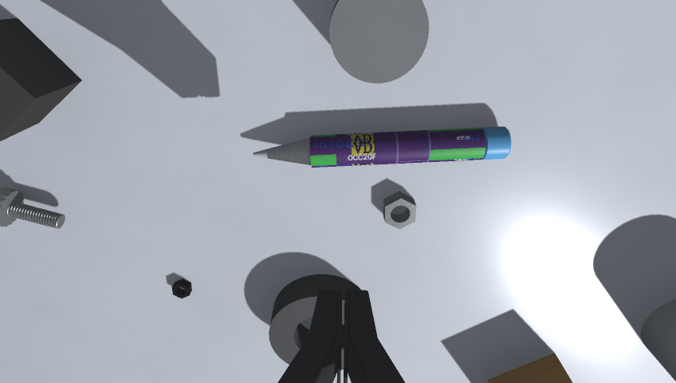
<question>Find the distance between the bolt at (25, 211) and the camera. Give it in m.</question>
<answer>0.204 m</answer>
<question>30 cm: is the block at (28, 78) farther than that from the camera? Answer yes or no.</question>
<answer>no</answer>
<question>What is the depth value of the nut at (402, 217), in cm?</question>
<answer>21.8 cm</answer>
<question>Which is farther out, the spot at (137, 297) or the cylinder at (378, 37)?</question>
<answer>the spot at (137, 297)</answer>
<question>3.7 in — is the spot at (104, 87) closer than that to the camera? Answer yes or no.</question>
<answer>no</answer>
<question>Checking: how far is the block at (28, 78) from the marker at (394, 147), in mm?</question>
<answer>152 mm</answer>
